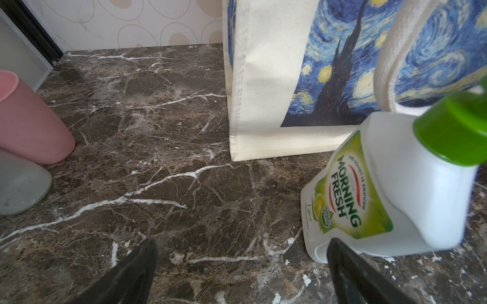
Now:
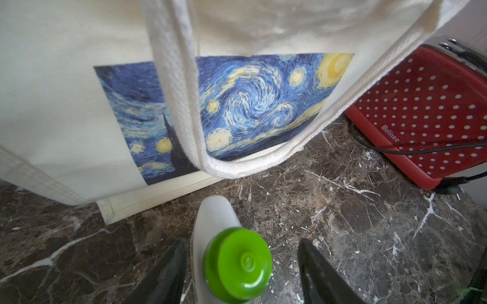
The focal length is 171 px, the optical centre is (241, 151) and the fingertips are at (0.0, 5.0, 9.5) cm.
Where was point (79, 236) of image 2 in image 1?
[212, 164]
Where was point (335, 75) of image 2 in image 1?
out of view
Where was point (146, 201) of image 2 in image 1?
[262, 151]
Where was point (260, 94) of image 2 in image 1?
[434, 35]
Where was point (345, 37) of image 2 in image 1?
out of view
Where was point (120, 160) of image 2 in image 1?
[290, 78]
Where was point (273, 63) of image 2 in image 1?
out of view
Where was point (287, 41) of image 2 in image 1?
out of view
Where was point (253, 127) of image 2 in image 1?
[408, 77]
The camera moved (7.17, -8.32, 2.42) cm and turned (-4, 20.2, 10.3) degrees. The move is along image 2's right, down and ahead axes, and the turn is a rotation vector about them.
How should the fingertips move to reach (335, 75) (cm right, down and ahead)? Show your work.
In image 1: out of view, so can't triangulate
Estimated depth ≈ 19.2 cm
Right of the camera ≈ 10.6 cm
Down from the camera ≈ -8.1 cm
Offset = (right, down, depth) − fingertips = (10.6, -8.1, 19.2) − (0.0, 5.0, 9.5) = (10.6, -13.1, 9.7) cm
Between the fingers? no
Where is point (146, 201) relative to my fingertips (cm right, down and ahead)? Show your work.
In image 1: (262, 151)
Lens distortion: small
With the camera's turn undone = (262, 151) rotated by (4, -20.2, -10.3) degrees = (200, 141)
Parallax in y = 141 − 201 = -60 px
Pixels from centre = 141 − 151 = -10 px
Depth = (focal length × move down − pixels from centre × move ahead) ÷ parallax = (171 × (-8.32) − (-10) × 2.42) ÷ (-60) = (-1422.72 − (-24.2)) ÷ (-60) = -1398.52 ÷ (-60) = 23.3 cm
Right of the camera ≈ -12.9 cm
Down from the camera ≈ 6.3 cm
Offset = (right, down, depth) − fingertips = (-12.9, 6.3, 23.3) − (0.0, 5.0, 9.5) = (-12.9, 1.3, 13.8) cm
Between the fingers? no
